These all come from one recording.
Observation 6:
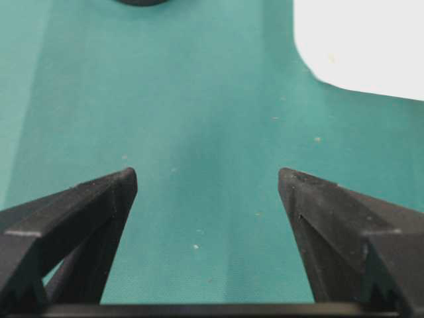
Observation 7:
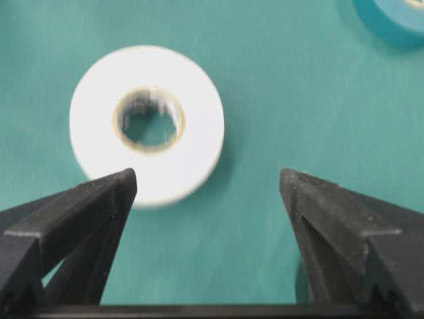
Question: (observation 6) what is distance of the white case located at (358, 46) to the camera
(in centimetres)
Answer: 29.8 cm

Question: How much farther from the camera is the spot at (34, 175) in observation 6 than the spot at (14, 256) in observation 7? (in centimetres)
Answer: 16.4 cm

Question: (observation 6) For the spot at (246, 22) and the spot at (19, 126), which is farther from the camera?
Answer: the spot at (246, 22)

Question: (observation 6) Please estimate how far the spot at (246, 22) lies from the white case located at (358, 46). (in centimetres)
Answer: 7.9 cm

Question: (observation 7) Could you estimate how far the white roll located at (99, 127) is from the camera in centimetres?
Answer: 21.0 cm

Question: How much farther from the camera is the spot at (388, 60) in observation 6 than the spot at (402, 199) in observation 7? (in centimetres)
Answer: 5.1 cm

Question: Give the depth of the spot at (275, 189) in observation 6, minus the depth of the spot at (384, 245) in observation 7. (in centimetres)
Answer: 17.8 cm

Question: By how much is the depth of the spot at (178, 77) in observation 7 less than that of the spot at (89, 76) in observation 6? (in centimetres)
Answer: 4.0 cm

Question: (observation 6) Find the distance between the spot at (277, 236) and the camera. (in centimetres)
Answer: 25.1 cm

